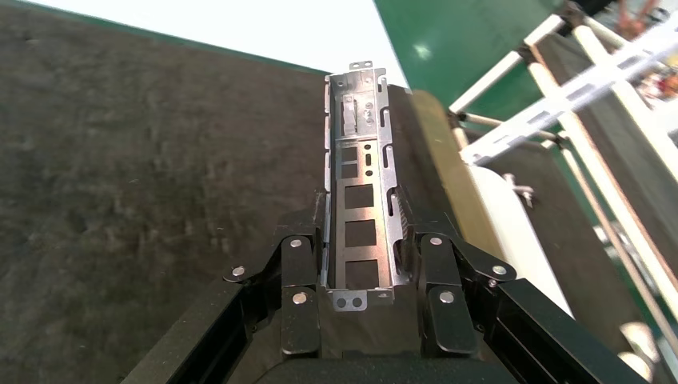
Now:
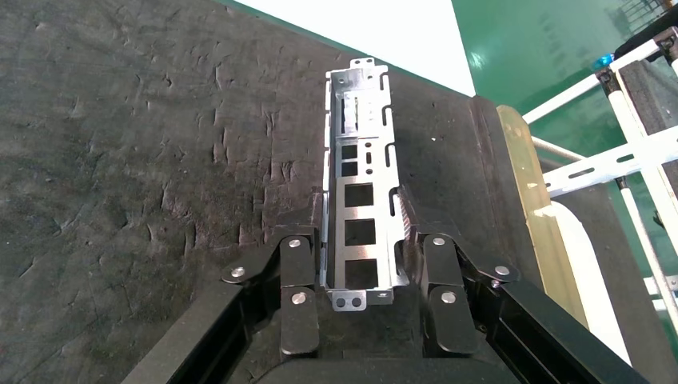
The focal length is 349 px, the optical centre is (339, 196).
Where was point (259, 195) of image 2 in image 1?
[200, 193]
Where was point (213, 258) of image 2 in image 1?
[165, 248]
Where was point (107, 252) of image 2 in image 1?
[73, 253]
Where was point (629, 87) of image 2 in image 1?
[545, 57]
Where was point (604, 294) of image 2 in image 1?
[533, 241]
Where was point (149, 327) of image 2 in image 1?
[118, 307]
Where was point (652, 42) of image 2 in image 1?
[556, 16]
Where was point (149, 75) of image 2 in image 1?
[87, 106]
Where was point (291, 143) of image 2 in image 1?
[223, 147]
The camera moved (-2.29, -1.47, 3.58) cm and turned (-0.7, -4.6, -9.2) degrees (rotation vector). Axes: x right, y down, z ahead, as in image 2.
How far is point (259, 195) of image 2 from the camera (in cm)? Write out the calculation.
Match in image 1: (200, 193)
Lens distortion: small
Corrected for the turn = (200, 193) rotated by (0.7, 4.6, 9.2) degrees = (234, 170)
Parallax in x = 234 - 259 = -25 px
Pixels from centre = 234 - 339 = -105 px
Depth = (focal length * move right - pixels from centre * move ahead) / parallax = (349 * (-2.29) - (-105) * 3.58) / (-25) = (-799.21 - (-375.9)) / (-25) = -423.31 / (-25) = 16.9 cm
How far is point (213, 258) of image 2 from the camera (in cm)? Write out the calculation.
Match in image 1: (165, 248)
Lens distortion: small
Corrected for the turn = (165, 248) rotated by (0.7, 4.6, 9.2) degrees = (193, 217)
Parallax in y = 217 - 258 = -41 px
Pixels from centre = 217 - 196 = 21 px
Depth = (focal length * move down - pixels from centre * move ahead) / parallax = (349 * (-1.47) - 21 * 3.58) / (-41) = (-513.03 - 75.18) / (-41) = -588.21 / (-41) = 14.3 cm
